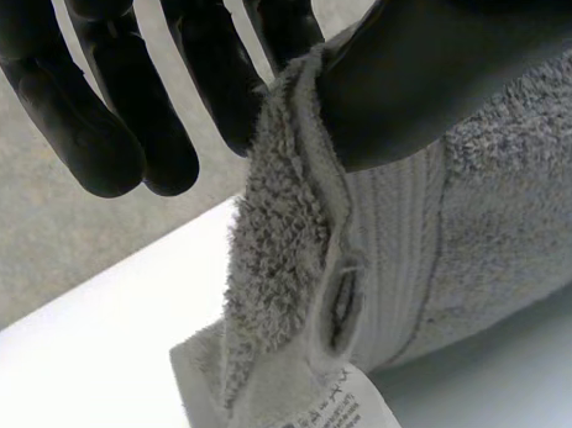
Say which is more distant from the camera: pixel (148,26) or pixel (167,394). The farther one is pixel (148,26).
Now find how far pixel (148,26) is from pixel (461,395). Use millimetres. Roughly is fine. I'd say 623 mm.
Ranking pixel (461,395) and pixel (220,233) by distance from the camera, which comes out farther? Pixel (220,233), I'd say.
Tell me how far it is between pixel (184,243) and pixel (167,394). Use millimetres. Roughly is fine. Approximately 297 mm.
